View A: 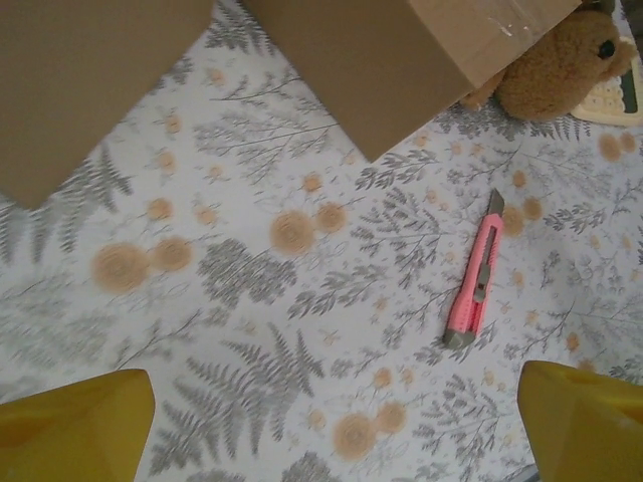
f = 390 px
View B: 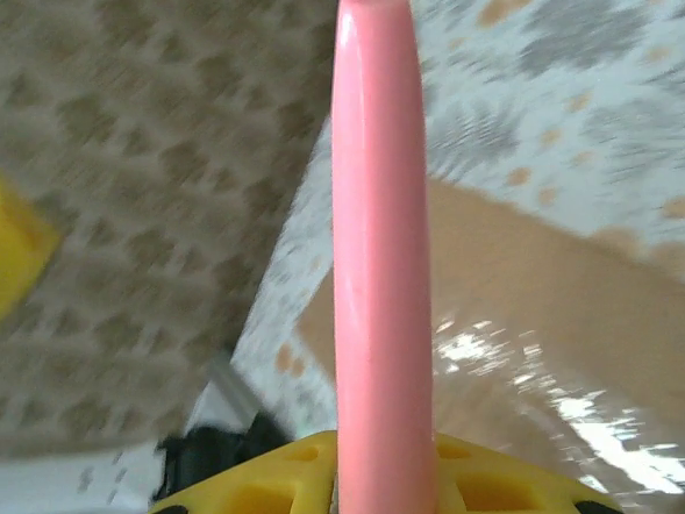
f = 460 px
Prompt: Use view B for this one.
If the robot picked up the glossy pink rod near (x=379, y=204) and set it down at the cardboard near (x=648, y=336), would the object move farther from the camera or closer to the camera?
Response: farther

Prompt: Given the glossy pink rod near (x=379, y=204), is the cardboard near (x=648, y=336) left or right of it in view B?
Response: right

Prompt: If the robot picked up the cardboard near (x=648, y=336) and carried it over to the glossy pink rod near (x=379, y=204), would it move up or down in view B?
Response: up

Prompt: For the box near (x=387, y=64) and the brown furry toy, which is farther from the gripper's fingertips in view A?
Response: the brown furry toy

